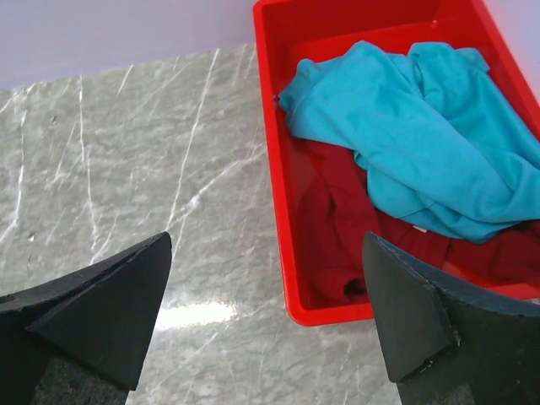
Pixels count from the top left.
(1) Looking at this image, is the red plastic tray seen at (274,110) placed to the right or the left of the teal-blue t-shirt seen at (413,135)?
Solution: Left
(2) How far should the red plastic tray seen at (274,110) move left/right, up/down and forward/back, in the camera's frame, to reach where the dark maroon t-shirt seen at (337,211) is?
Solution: Right by 0.07 m, down by 0.12 m, back by 0.00 m
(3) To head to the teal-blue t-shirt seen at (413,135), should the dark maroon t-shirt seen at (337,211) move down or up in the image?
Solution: Up
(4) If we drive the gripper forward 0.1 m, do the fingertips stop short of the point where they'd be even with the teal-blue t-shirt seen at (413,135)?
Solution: Yes
